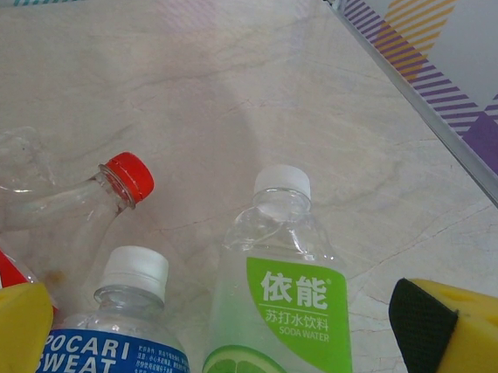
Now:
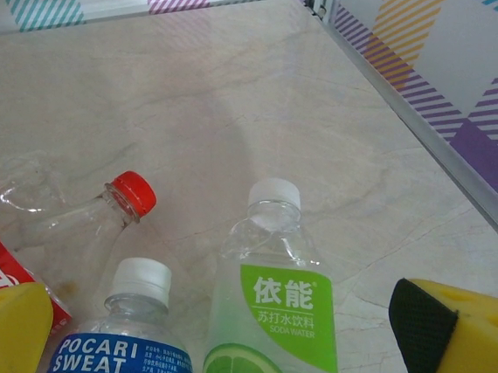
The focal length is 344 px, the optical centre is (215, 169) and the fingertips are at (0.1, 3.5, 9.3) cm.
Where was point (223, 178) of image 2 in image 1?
[226, 164]
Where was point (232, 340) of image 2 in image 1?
[237, 341]
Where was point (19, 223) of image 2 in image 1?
[2, 204]
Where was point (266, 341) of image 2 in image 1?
[275, 344]
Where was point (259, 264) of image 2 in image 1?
[267, 257]
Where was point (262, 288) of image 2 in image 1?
[271, 284]
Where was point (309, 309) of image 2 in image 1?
[322, 309]
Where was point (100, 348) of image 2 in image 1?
[87, 347]
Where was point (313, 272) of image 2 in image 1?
[326, 268]
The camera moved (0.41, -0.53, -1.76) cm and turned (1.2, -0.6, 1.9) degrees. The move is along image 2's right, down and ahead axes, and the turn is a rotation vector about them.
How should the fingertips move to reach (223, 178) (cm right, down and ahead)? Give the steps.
Same point in image 1: (226, 164)
Lens distortion: small
With the camera's turn undone = (226, 164) rotated by (-1.2, 0.6, -1.9) degrees = (230, 171)
Parallax in x = 230 − 223 = 7 px, too small to triangulate
Estimated depth ≈ 27.1 cm
Right of the camera = (x − centre x) × depth / focal length = (223 − 215) × 27.1 / 344 = 0.6 cm
Down from the camera = (y − centre y) × depth / focal length = (178 − 169) × 27.1 / 344 = 0.7 cm
Offset = (right, down, depth) − fingertips = (0.6, 0.7, 27.1) − (0.1, 3.5, 9.3) = (0.5, -2.8, 17.8) cm
If I closed now, would that point be between the fingertips? no
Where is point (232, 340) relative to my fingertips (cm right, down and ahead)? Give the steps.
Same point in image 1: (237, 341)
Lens distortion: small, but the point shifts too little to triangulate reliably
Estimated depth ≈ 14.3 cm
Right of the camera = (x − centre x) × depth / focal length = (232 − 215) × 14.3 / 344 = 0.7 cm
Down from the camera = (y − centre y) × depth / focal length = (340 − 169) × 14.3 / 344 = 7.1 cm
Offset = (right, down, depth) − fingertips = (0.7, 7.1, 14.3) − (0.1, 3.5, 9.3) = (0.6, 3.6, 5.0) cm
If I closed now, would that point be between the fingertips? no
